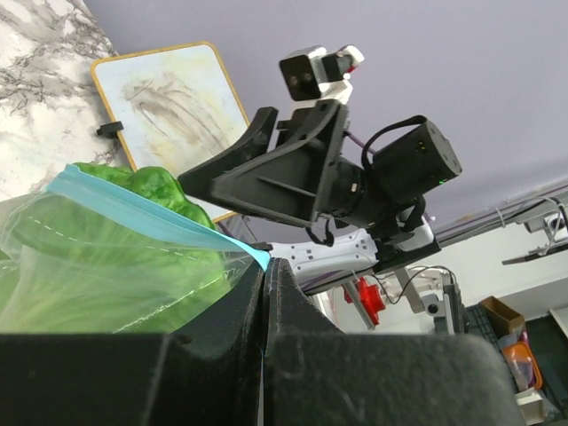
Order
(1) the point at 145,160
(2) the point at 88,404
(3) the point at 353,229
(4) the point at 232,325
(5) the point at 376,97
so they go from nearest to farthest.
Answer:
(2) the point at 88,404, (4) the point at 232,325, (1) the point at 145,160, (3) the point at 353,229, (5) the point at 376,97

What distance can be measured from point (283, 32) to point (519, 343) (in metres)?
2.615

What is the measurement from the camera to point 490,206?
0.808 metres

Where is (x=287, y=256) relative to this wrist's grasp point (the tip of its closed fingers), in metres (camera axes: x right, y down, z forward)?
(0.011, 0.044, 0.430)

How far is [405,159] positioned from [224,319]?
0.953ft

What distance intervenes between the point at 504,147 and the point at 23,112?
0.801 meters

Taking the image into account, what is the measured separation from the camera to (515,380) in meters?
2.297

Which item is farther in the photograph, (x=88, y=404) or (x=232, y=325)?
(x=232, y=325)

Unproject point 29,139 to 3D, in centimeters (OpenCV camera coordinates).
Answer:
(-30.7, -8.8, 46.3)

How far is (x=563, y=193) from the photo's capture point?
0.745 m

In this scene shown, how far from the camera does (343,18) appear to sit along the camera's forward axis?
674mm

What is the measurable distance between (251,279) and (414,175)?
262 mm

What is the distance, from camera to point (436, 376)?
3.1 cm

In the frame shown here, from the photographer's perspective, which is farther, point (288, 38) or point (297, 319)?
point (288, 38)

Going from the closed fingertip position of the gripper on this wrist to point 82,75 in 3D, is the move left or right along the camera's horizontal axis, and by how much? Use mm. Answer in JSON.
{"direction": "left", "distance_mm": 306}

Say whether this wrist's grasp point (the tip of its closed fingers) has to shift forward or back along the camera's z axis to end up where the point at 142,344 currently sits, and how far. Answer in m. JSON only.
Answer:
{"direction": "back", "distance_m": 0.116}

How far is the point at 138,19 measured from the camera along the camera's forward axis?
0.717 meters

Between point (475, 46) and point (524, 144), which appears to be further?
point (524, 144)

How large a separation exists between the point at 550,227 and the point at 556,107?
0.746ft

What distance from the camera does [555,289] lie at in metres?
2.732

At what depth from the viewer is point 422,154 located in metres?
0.331

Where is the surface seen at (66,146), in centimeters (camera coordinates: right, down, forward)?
(-28.9, -8.8, 51.0)

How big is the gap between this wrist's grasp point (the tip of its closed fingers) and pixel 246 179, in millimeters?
124

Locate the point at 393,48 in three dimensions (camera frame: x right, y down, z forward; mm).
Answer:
(196, -294, 687)

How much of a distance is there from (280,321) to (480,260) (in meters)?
3.266

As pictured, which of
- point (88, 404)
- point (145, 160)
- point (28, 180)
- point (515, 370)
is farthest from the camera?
point (515, 370)

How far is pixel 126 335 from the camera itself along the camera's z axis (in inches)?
1.34
